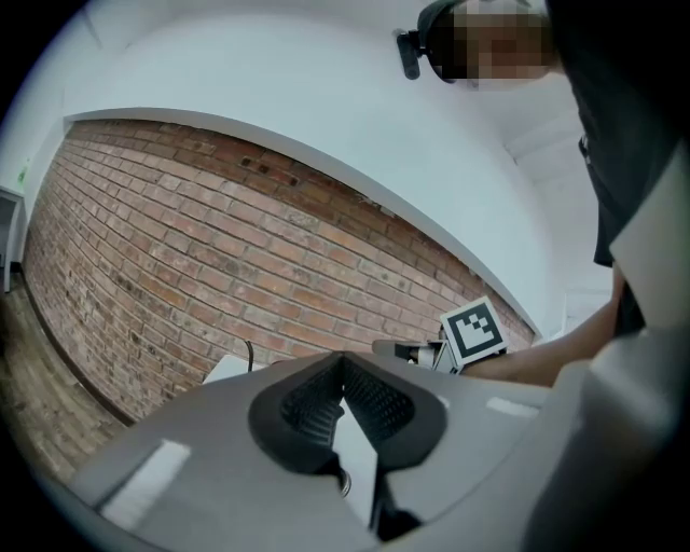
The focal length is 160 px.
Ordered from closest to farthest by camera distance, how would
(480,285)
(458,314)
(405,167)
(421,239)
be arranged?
(458,314) → (405,167) → (421,239) → (480,285)

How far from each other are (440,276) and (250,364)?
781 millimetres

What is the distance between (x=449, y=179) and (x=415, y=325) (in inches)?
24.69

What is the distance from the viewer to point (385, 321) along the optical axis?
602 millimetres

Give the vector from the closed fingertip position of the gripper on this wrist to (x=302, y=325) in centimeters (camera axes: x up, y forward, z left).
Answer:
(-11.1, 40.2, 14.0)

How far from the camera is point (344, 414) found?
1.264 feet

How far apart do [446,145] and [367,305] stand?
0.81m

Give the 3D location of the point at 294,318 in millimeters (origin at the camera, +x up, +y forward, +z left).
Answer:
(-141, 505, 155)

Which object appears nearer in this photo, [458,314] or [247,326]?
[458,314]

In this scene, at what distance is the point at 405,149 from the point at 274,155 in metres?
0.47

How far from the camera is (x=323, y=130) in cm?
39.6

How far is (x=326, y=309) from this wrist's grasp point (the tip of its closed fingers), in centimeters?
43.6

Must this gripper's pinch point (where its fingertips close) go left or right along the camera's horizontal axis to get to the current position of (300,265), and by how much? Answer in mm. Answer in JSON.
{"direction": "left", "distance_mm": 145}

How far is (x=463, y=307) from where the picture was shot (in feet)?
0.55

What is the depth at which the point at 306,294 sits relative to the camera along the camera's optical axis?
0.52 meters

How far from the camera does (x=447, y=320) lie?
0.17 meters

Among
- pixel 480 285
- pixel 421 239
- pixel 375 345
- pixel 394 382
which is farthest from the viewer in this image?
pixel 480 285

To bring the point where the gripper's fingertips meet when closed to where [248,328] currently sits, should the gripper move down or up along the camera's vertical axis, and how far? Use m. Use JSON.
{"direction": "down", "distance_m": 0.116}

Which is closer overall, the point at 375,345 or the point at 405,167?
the point at 375,345

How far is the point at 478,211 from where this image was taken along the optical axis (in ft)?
1.97

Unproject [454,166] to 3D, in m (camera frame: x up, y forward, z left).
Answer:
(0.482, 0.562, -0.495)

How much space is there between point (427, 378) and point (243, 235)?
1.840ft

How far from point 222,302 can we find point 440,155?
98.7 cm

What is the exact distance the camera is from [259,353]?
0.47 meters

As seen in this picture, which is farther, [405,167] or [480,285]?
[480,285]

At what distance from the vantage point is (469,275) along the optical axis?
76.1 centimetres

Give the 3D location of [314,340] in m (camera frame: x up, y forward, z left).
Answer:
(-0.220, 0.522, 0.096)
